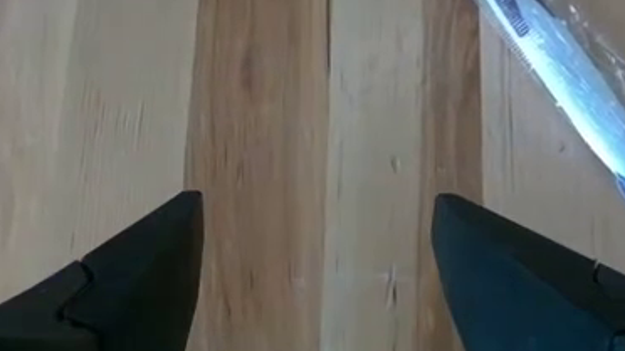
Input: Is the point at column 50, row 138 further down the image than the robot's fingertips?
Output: No.
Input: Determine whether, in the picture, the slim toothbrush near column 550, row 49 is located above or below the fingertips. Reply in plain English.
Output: In the picture, the slim toothbrush near column 550, row 49 is above the fingertips.
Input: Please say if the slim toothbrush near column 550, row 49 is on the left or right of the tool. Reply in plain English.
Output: Looks like right.
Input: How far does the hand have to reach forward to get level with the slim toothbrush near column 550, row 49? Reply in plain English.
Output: Estimated 5.0 cm.
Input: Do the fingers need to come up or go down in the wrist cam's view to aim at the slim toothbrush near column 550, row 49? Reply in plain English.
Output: Up from the camera's view.
